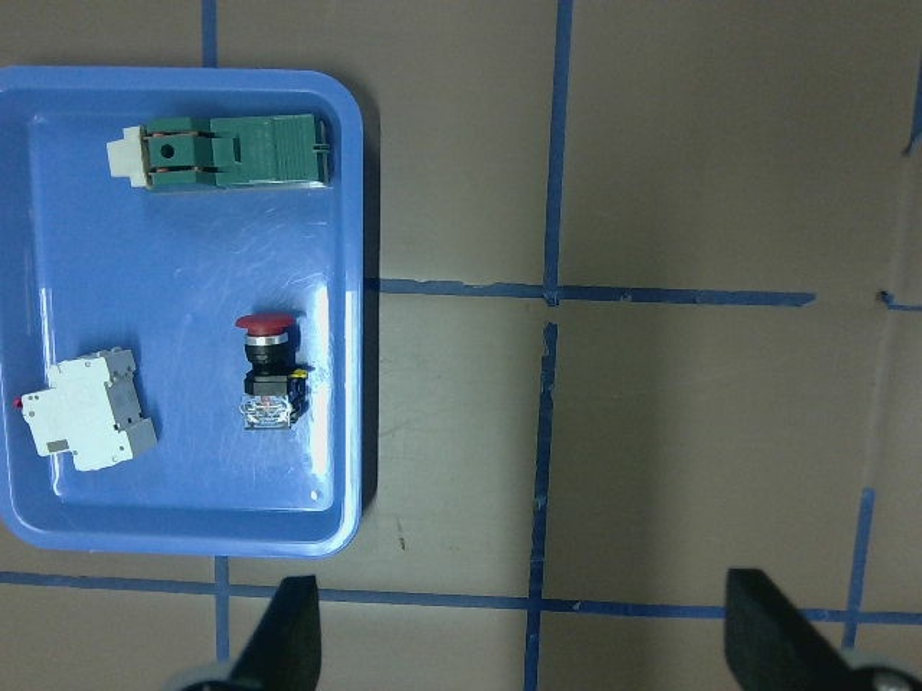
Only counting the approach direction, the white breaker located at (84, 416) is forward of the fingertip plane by 296mm.
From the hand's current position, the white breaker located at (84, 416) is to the left.
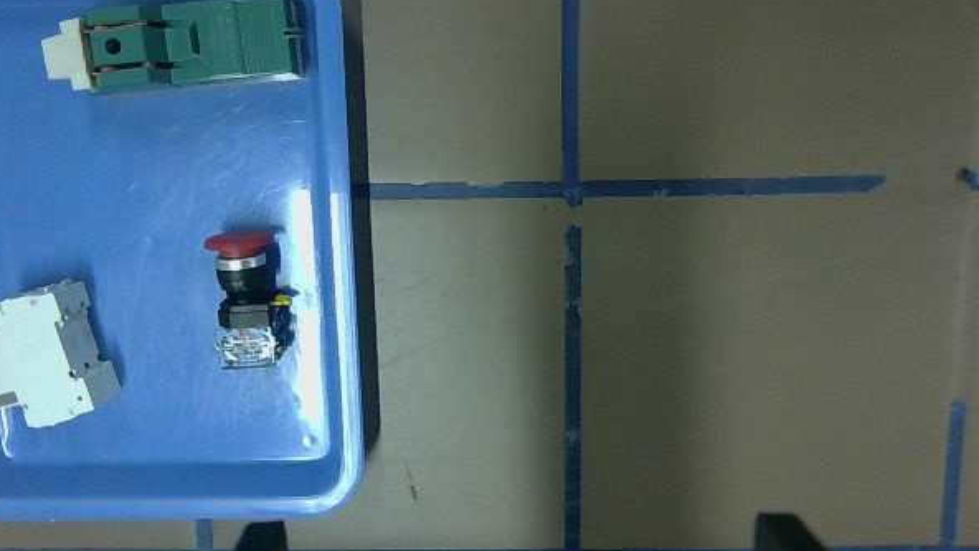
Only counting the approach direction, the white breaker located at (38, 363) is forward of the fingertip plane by 285mm.
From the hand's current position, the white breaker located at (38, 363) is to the left.
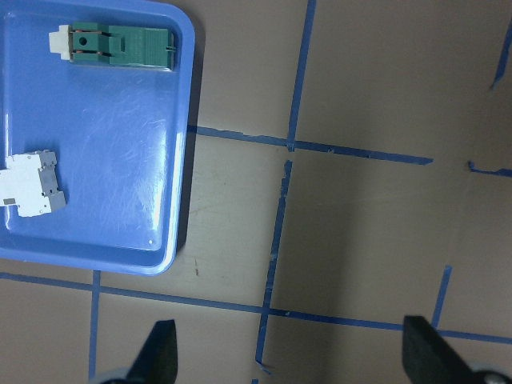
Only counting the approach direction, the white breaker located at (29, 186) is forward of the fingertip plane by 301mm.
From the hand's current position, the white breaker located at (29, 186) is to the left.
